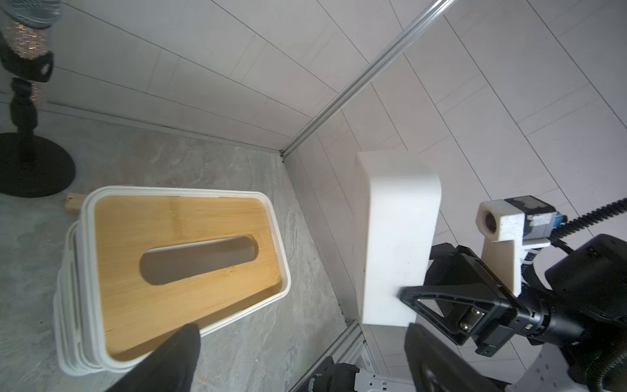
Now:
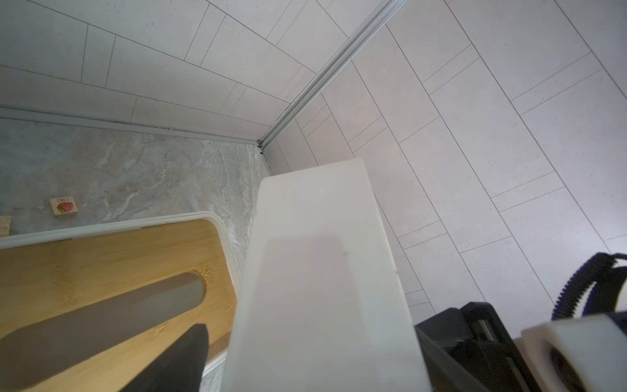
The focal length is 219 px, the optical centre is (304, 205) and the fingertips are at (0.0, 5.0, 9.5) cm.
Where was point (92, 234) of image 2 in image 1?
[191, 195]
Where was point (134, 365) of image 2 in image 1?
[215, 289]
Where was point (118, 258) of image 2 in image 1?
[205, 215]
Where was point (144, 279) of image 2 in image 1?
[220, 233]
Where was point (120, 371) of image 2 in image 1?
[207, 291]
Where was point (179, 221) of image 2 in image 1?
[241, 197]
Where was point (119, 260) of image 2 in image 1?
[206, 216]
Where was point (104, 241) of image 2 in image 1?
[197, 201]
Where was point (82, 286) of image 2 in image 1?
[186, 229]
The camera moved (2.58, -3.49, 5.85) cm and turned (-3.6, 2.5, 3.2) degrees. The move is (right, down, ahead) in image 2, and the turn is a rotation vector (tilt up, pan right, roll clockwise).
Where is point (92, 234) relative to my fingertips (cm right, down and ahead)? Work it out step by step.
Same point in image 1: (191, 195)
Lens distortion: small
With the camera's turn undone = (191, 195) rotated by (3.6, -2.5, -3.2) degrees = (177, 188)
Shift in x = 177 - 92 = 85 px
Pixels from centre = 177 - 304 = -127 px
Depth = (focal length * move right - pixels from centre * move ahead) / shift = (219 * 2.58 - (-127) * 5.85) / 85 = (565.02 - (-742.95)) / 85 = 1307.97 / 85 = 15.4 cm
Right of the camera ≈ -14.9 cm
Down from the camera ≈ 1.8 cm
Offset = (right, down, depth) - fingertips = (-14.9, 1.8, 15.4) - (0.0, 5.0, 9.5) = (-14.9, -3.2, 5.9) cm
Would closing now pinch that exact spot? no
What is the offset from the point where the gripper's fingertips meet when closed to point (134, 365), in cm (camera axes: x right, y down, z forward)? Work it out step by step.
Same point in image 1: (215, 289)
Lens distortion: small
With the camera's turn undone = (215, 289) rotated by (3.6, -2.5, -3.2) degrees = (210, 280)
Shift in y = 280 - 365 = -85 px
Pixels from centre = 280 - 205 = 75 px
Depth = (focal length * move down - pixels from centre * move ahead) / shift = (219 * (-3.49) - 75 * 5.85) / (-85) = (-764.31 - 438.75) / (-85) = -1203.06 / (-85) = 14.2 cm
Right of the camera ≈ -11.1 cm
Down from the camera ≈ 9.8 cm
Offset = (right, down, depth) - fingertips = (-11.1, 9.8, 14.2) - (0.0, 5.0, 9.5) = (-11.1, 4.8, 4.7) cm
Would closing now pinch that exact spot? no
